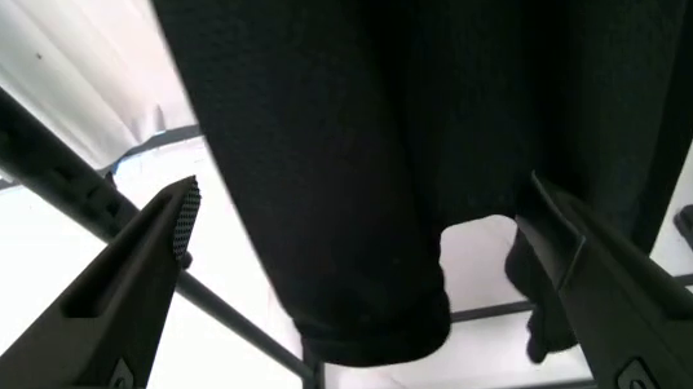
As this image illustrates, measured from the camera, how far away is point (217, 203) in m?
1.145

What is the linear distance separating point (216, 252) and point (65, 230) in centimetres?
59.8

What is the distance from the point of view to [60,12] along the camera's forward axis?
1.015m

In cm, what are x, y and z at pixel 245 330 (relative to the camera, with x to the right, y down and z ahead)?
(-14.0, 18.7, 56.2)

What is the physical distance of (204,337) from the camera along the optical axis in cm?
90.0

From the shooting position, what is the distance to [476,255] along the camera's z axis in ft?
2.775

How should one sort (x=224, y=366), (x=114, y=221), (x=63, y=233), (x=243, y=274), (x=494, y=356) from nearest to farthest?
(x=114, y=221), (x=494, y=356), (x=224, y=366), (x=243, y=274), (x=63, y=233)

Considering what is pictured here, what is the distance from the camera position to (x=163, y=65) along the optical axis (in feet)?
3.823

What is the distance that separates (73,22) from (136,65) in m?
0.180

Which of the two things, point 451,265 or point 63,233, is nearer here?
point 451,265

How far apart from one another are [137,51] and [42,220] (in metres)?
0.678

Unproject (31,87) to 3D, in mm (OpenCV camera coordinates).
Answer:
(-902, -308, 1143)

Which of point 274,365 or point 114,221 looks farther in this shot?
point 274,365

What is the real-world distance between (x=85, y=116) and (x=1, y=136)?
114.7cm

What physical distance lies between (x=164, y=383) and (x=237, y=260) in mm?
307

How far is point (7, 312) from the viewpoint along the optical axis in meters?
1.115

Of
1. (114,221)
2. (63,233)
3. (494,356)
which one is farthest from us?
(63,233)

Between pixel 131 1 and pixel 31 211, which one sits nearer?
pixel 131 1

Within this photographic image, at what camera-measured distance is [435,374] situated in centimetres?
73.3

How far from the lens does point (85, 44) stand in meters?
1.094

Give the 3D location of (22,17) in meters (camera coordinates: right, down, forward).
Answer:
(-0.825, -0.453, 1.016)

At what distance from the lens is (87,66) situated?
3.772 feet

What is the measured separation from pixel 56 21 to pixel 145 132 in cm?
40.8
